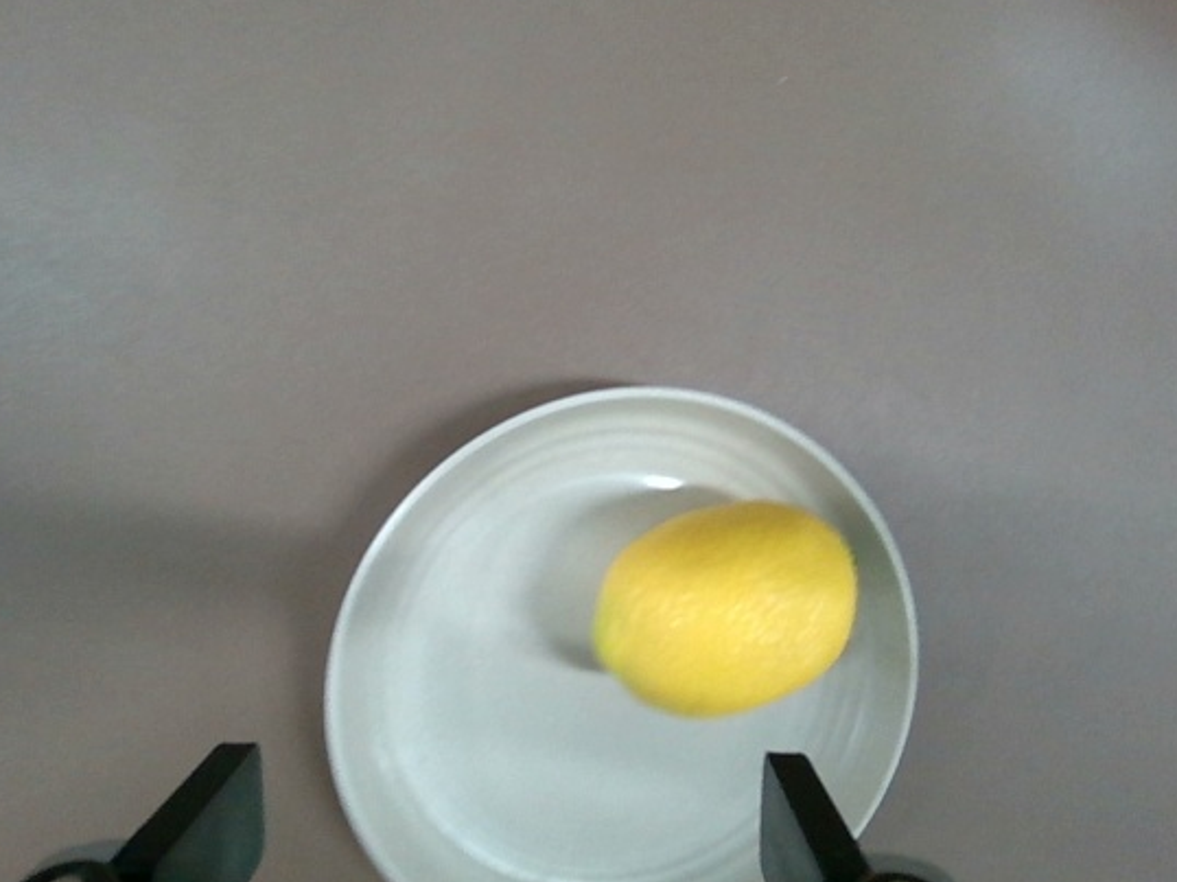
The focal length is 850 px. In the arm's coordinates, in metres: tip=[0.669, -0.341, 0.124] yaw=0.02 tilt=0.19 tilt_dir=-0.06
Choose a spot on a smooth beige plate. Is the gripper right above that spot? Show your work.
Smooth beige plate: at (451, 749)
Where the gripper would land: (470, 625)
Gap right in the picture ≈ -0.007 m
Gap up in the picture ≈ -0.041 m
Picture right, in the arm's axes = (cos(yaw), sin(yaw)) = (cos(0.02), sin(0.02)) = (1.000, 0.020)
Picture up, in the arm's axes = (-sin(yaw), cos(yaw)) = (-0.020, 1.000)
Move = gap right × picture right + gap up × picture up = -0.007 × (1.000, 0.020) + (-0.041) × (-0.020, 1.000) = (-0.006, -0.041) m
Target = tip + move = (0.669, -0.341) + (-0.006, -0.041) = (0.663, -0.382) m
Length of the move = √((-0.006)² + (-0.041)²) = 0.041 m
Lined up (within 0.02 m)? 0.041 ≥ 0.02, so no
